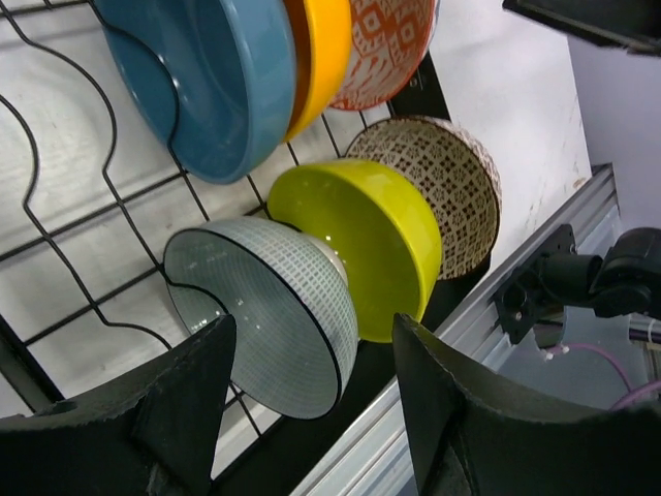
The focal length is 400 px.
Report the depth value at the spot at <150, 275>.

8.9 in

delta depth the spot at <406, 143> vs the spot at <148, 381>?

6.2 in

How far does the spot at <244, 17> lie from the point of view of this shot?

5.5 in

